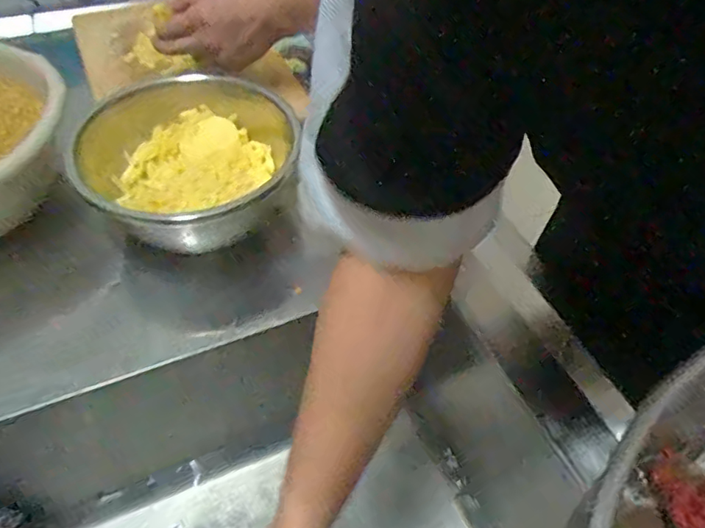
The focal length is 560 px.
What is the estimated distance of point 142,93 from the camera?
22.87 inches

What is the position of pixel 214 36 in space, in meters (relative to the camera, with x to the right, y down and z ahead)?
(-0.151, -0.249, 0.609)

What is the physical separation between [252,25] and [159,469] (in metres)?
0.504

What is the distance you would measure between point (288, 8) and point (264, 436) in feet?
1.614

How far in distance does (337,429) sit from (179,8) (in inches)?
18.73

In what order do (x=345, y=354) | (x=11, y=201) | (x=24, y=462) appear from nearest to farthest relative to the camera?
(x=345, y=354) < (x=11, y=201) < (x=24, y=462)

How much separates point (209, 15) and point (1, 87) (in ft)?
0.737

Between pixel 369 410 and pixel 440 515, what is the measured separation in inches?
12.89

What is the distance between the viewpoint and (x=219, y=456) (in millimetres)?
648

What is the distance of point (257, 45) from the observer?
623 mm

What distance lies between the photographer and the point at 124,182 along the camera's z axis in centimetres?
58.2

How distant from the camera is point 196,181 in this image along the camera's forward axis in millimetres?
552

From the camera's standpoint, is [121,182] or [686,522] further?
[121,182]

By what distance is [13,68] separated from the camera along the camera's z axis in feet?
1.899

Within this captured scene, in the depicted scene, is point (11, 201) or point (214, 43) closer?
point (11, 201)

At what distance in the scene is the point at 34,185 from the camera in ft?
1.643

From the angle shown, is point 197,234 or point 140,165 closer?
point 197,234

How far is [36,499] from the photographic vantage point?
0.573 metres

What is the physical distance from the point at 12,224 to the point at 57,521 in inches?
12.33

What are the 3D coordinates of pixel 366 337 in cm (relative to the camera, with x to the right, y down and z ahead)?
(0.9, 4.8, 36.0)

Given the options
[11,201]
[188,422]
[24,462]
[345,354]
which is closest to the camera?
[345,354]

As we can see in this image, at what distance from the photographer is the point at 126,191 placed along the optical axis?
1.915ft

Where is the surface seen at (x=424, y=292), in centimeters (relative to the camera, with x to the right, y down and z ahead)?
(4.7, 1.8, 36.1)
